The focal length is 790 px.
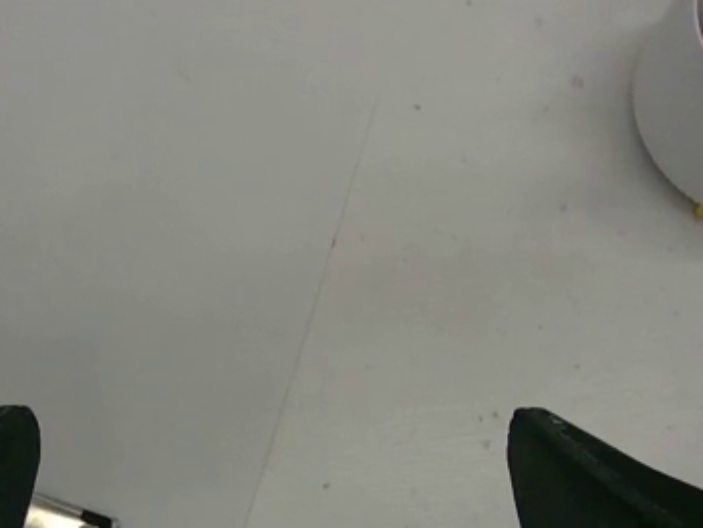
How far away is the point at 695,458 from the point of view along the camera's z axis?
1.329 ft

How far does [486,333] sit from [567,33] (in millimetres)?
197

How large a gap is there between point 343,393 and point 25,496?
0.887 feet

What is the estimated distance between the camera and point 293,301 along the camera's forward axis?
0.42 meters

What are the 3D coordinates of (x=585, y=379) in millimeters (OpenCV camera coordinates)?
(122, 61, 415)

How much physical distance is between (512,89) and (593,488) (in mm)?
395

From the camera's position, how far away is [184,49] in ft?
1.52

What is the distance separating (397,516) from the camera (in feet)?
1.25

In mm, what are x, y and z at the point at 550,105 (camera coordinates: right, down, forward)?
(115, -91, 472)

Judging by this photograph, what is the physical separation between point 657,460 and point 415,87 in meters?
0.24

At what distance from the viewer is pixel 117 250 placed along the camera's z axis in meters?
0.42

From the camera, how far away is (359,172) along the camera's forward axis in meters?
0.45

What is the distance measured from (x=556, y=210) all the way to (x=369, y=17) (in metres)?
0.16

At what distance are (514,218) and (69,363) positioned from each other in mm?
251

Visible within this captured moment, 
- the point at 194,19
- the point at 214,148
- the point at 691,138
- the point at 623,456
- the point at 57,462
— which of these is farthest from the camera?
the point at 194,19

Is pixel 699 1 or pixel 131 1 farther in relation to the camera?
pixel 131 1

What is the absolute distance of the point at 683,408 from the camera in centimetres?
41.4

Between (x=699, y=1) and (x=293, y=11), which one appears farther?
(x=293, y=11)

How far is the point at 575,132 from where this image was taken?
0.47 meters

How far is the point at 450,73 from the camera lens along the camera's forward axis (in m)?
0.47

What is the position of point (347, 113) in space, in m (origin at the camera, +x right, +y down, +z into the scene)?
(-0.003, -0.085, 0.458)

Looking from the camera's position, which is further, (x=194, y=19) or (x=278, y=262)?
(x=194, y=19)

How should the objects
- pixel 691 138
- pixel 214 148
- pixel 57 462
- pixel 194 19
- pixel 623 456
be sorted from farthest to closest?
pixel 194 19
pixel 214 148
pixel 691 138
pixel 57 462
pixel 623 456
